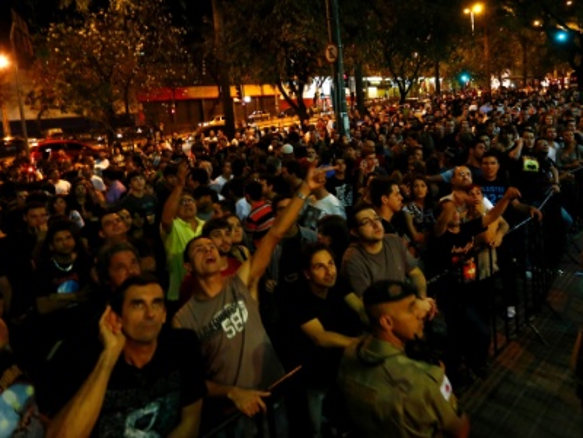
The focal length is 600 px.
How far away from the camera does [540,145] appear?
31.2ft

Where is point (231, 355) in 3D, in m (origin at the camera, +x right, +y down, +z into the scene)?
(-0.36, 0.82, 3.66)

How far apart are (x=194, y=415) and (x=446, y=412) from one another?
49.3 inches

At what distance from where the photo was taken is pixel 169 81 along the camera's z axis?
3297 cm

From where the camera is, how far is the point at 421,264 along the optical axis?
630 cm

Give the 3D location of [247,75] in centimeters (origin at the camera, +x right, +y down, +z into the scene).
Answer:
(-179, -580, 2450)

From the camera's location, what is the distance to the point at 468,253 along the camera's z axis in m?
5.61

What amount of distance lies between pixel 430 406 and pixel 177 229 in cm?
382

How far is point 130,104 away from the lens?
3182 centimetres

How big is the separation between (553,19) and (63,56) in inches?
1116

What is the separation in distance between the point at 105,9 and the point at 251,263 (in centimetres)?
2617

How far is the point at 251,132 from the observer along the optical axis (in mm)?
25705

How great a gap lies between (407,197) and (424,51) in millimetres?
22564

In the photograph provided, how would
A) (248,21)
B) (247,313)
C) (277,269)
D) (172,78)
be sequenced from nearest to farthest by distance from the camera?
(247,313) → (277,269) → (248,21) → (172,78)

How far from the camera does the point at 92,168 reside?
16.8 metres

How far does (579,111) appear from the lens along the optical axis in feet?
58.5

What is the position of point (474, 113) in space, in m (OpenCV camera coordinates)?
(7.69, -4.44, 25.07)

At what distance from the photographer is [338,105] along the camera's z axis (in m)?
13.5

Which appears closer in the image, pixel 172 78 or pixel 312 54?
pixel 312 54

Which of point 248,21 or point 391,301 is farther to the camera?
point 248,21

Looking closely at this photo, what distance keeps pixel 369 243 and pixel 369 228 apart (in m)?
0.13

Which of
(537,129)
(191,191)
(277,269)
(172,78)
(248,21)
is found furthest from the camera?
(172,78)
